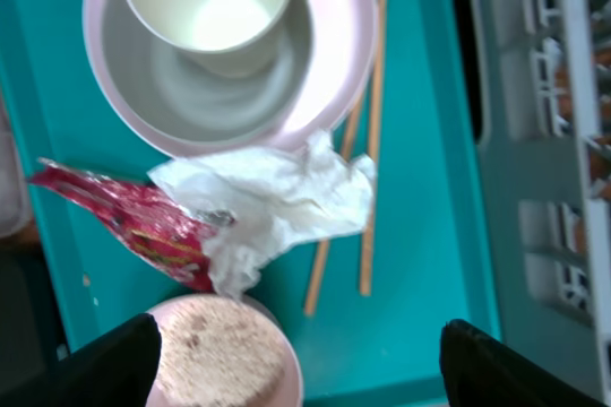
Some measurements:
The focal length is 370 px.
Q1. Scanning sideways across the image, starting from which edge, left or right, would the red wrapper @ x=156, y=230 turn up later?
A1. Right.

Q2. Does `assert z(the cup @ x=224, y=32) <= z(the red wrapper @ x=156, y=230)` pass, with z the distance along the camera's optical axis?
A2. Yes.

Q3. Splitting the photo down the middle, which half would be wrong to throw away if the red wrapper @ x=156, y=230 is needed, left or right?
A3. Left.

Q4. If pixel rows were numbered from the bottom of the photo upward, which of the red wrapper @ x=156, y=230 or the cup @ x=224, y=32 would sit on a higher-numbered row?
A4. The cup.

